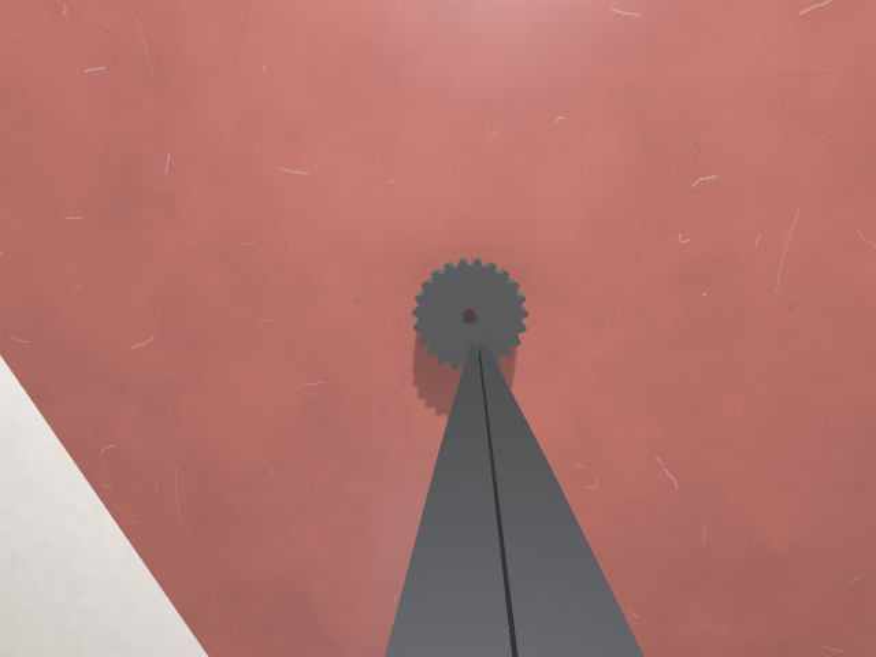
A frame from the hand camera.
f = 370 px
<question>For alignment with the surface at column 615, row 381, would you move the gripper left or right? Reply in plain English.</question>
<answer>For the surface at column 615, row 381, it's right.</answer>
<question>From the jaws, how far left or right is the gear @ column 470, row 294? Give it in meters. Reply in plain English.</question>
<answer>0.003 metres to the left or so.</answer>
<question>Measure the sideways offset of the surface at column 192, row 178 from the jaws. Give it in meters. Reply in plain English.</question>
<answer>0.150 metres to the left, roughly.</answer>
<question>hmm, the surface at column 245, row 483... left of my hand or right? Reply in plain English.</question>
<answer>Left.</answer>
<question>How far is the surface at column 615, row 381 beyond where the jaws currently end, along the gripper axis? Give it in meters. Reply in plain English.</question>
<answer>Approximately 0.034 metres.</answer>
